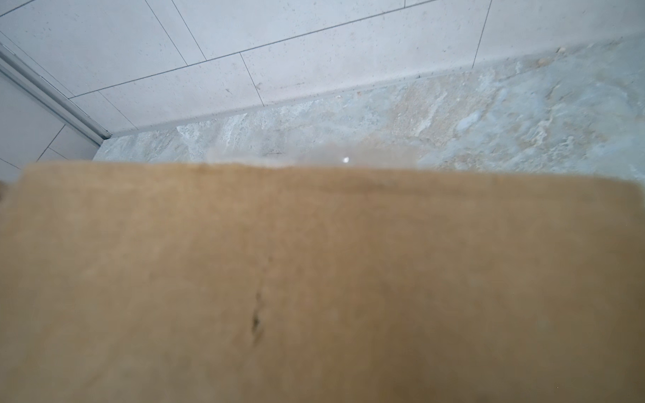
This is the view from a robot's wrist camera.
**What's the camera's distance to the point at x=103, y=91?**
roughly 17.4in

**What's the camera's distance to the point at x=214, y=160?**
roughly 14.7in

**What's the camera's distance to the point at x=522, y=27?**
roughly 13.1in

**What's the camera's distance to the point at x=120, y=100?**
roughly 18.0in

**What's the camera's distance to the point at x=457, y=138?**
roughly 11.5in

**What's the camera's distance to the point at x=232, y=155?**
roughly 14.6in

